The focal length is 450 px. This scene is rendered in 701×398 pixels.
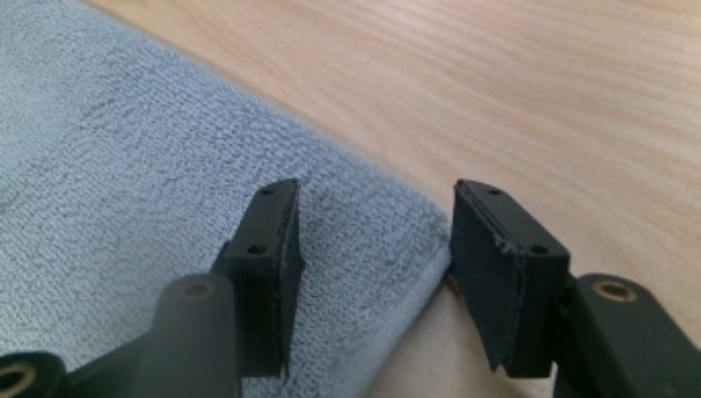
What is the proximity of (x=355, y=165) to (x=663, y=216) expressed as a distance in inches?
3.14

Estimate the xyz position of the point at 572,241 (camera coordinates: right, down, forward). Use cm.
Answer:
(5.7, 1.1, 11.5)

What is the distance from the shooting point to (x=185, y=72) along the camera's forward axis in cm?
16.3

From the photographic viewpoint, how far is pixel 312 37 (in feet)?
0.533

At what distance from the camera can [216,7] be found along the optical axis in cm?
17.9

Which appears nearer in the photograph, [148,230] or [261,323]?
[261,323]

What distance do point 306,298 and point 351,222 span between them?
0.022 meters

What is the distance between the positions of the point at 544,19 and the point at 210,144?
0.119m

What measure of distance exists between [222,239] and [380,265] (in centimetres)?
4.5

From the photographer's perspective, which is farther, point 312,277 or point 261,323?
point 312,277

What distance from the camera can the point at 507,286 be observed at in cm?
7.6

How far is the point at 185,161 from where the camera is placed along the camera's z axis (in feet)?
0.463

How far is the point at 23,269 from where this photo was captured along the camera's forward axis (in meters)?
0.129

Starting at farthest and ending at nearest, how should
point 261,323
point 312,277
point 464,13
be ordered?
point 464,13 > point 312,277 > point 261,323

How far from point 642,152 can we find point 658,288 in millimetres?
38

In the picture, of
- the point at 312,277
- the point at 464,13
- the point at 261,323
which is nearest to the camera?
the point at 261,323

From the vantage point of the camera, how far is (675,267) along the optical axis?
0.109 m

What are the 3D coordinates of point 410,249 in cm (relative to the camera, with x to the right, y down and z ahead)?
(1.4, 1.2, 10.4)

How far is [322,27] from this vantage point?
0.164 m

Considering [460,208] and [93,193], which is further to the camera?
[93,193]

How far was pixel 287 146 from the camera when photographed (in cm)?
13.4

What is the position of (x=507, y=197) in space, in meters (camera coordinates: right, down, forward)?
(0.031, 0.000, 0.090)
